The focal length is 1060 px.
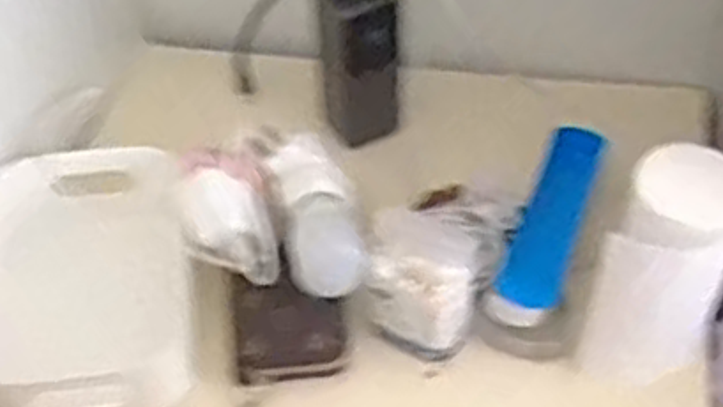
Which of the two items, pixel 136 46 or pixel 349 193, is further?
pixel 136 46

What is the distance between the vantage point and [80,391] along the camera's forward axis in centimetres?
64.2

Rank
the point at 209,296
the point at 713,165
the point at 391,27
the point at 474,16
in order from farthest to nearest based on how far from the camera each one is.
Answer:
the point at 474,16 > the point at 391,27 > the point at 209,296 > the point at 713,165

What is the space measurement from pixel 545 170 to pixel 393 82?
0.480 ft

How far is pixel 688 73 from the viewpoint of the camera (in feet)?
2.80

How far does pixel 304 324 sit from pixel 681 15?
38.8 centimetres

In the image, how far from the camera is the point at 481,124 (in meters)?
0.84

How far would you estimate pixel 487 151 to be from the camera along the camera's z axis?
0.84 meters

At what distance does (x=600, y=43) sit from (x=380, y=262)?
0.31 meters

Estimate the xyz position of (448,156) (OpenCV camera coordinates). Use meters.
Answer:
(0.069, -0.037, 0.850)

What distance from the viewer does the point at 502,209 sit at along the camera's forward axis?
0.78 meters

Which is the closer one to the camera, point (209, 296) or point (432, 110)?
point (209, 296)

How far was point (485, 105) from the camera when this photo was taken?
0.84 meters

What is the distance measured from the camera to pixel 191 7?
37.24 inches

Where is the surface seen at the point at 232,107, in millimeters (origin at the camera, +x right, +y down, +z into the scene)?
(-112, -83, 923)

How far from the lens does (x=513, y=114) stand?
83.3cm

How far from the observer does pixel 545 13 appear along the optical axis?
2.865 ft

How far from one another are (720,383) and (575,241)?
145 mm

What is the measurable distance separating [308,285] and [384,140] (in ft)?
0.64

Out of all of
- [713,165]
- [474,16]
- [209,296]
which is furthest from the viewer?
[474,16]

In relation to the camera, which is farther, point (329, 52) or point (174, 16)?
point (174, 16)

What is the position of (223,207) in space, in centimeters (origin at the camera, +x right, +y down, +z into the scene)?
(-9.4, 0.3, 71.8)

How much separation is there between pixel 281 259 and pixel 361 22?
0.20 meters
